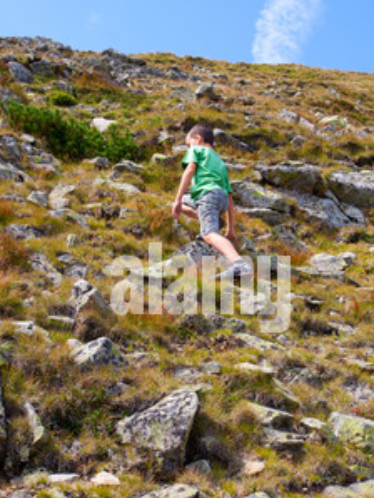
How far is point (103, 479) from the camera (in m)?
4.09
